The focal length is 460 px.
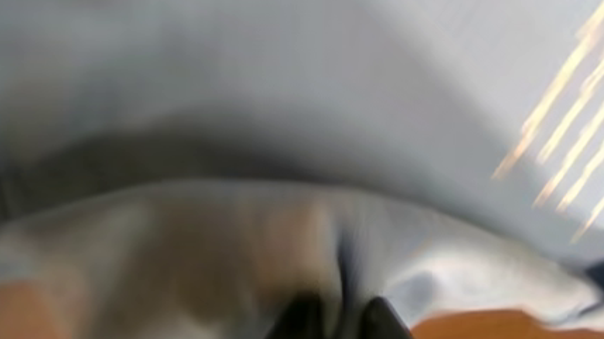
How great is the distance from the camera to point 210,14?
128 millimetres

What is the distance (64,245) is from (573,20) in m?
0.206

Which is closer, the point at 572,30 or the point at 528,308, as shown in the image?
the point at 572,30

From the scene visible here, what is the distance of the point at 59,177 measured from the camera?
5.45 inches

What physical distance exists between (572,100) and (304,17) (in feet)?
0.458

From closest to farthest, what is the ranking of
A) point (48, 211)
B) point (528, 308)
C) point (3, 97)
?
point (3, 97) < point (48, 211) < point (528, 308)

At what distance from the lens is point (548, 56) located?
7.19 inches

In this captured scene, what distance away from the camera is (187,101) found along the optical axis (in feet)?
0.456

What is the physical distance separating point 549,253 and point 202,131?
0.692 ft

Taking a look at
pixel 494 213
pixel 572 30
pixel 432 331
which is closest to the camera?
pixel 572 30

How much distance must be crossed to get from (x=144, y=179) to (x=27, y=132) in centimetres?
3.4

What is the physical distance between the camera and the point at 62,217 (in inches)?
5.71

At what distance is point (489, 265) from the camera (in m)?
0.228

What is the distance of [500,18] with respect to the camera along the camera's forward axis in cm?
16.5

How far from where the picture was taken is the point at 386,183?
184mm

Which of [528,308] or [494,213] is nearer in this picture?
[494,213]

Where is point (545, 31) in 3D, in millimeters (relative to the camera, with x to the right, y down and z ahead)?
(100, -56, 176)

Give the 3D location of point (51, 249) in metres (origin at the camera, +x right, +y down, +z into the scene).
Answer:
(-0.075, 0.024, 0.146)

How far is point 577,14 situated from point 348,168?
11.7 cm

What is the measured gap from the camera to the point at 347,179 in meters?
0.175

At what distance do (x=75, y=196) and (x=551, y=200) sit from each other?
0.708 ft

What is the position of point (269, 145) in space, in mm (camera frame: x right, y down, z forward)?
(-11, -8, 157)

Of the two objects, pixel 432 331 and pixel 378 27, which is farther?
pixel 432 331
